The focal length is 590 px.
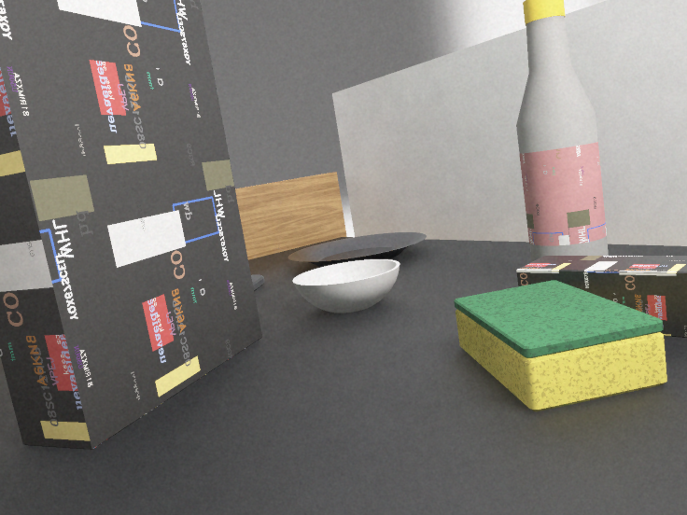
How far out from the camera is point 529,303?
0.343m

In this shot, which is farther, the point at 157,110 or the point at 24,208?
the point at 157,110

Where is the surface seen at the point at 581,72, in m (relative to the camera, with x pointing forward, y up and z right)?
(0.657, 0.208, 0.266)

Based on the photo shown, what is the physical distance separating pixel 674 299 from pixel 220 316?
11.74 inches

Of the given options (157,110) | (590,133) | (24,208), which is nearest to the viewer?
(24,208)

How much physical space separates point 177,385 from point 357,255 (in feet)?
1.443

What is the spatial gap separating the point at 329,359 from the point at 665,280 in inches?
8.41

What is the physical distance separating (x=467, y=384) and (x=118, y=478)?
0.608 feet

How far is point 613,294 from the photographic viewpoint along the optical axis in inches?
14.35

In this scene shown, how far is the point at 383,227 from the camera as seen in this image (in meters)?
1.015

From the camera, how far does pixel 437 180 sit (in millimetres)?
881

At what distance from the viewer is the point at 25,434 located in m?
0.337

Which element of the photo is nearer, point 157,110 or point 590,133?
point 157,110

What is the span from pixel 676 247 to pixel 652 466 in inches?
16.03

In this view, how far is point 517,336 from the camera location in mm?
291

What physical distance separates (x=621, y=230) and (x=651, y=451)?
479 mm

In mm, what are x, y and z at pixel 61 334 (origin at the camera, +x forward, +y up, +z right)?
(309, -41, -149)

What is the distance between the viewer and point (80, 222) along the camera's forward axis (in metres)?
0.324

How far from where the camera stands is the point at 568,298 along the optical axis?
341 millimetres

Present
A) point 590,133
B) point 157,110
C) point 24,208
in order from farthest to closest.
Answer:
1. point 590,133
2. point 157,110
3. point 24,208

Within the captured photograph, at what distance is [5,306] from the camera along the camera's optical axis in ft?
1.054

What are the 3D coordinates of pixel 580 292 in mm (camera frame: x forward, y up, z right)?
(349, -21, 141)
